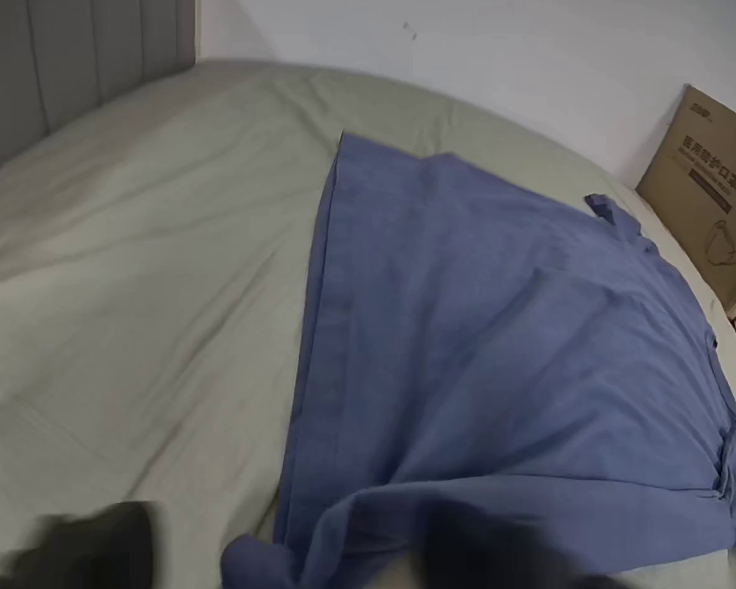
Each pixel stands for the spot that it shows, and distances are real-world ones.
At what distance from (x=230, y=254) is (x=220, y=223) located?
3.8 centimetres

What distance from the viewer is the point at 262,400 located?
0.15 meters

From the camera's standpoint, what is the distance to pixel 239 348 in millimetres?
171

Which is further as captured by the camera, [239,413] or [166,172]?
[166,172]

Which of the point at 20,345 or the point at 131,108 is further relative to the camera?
the point at 131,108

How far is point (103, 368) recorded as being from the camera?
13.8cm

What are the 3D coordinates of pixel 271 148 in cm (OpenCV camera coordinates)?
(-9.7, -16.3, 35.9)

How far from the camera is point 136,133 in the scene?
349 mm

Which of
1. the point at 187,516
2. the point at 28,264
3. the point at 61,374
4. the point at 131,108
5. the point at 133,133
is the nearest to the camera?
the point at 187,516

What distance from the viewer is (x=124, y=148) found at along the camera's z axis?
1.032 feet

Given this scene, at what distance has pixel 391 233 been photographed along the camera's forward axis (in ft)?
0.94

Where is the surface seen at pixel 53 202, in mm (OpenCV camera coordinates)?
(-269, -98, 223)

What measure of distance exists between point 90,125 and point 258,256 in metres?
0.41

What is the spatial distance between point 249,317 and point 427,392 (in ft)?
0.35

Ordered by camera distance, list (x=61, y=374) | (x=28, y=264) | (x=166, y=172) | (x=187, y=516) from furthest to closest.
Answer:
(x=166, y=172)
(x=28, y=264)
(x=61, y=374)
(x=187, y=516)

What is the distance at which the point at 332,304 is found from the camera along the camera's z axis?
0.21 metres

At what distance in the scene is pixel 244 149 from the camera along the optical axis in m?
0.34

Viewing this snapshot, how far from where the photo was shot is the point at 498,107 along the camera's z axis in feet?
3.15

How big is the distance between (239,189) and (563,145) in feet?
3.68

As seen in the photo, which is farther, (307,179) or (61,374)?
(307,179)

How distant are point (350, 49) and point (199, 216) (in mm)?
892

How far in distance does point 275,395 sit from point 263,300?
0.208 feet

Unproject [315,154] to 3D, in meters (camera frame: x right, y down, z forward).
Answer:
(-0.051, -0.154, 0.367)
